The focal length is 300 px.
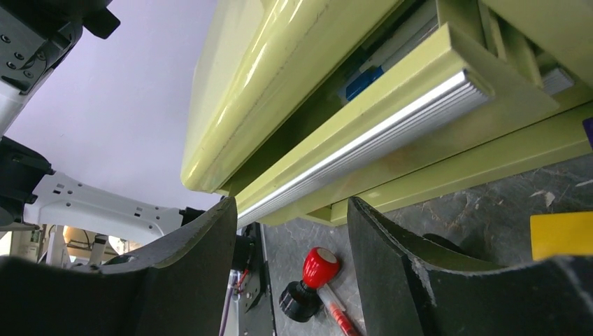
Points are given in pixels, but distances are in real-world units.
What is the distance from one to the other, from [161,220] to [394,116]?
0.452 m

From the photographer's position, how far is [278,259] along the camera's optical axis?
46.7cm

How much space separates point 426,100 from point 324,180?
0.070 metres

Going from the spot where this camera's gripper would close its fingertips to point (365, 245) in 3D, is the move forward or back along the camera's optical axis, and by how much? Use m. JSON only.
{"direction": "back", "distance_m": 0.037}

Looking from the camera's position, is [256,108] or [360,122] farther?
[256,108]

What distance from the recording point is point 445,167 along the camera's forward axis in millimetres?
227

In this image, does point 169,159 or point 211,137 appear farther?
point 169,159

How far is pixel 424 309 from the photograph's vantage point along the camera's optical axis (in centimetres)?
6.3

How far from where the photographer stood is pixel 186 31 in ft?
1.995

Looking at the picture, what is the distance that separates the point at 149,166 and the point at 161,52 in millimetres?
283

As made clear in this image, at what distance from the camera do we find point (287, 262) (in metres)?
0.439

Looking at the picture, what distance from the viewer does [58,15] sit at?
0.780ft

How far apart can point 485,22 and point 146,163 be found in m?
0.780

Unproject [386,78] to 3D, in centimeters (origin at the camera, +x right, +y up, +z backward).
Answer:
(3.0, 3.0, -9.9)

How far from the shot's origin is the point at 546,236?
15.5cm

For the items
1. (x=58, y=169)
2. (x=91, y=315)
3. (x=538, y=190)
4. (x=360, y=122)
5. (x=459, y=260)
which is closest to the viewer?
(x=91, y=315)

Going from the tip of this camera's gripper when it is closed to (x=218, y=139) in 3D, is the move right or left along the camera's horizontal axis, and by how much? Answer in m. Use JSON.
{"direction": "left", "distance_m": 0.048}

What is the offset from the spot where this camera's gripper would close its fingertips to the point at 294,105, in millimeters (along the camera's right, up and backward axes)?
(1, 49, -3)

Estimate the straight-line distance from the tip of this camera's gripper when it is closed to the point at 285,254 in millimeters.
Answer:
320

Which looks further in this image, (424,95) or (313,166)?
(313,166)

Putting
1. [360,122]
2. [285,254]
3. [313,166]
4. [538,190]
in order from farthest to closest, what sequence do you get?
[285,254] → [538,190] → [313,166] → [360,122]

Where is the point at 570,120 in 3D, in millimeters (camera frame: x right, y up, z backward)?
(150, 27, -164)

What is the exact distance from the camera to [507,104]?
11.3cm

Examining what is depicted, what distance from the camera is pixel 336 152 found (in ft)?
0.419

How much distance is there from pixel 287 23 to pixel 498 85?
0.077m

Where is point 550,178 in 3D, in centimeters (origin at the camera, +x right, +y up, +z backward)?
(14.7, -0.6, -17.3)

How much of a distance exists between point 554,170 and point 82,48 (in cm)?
74.5
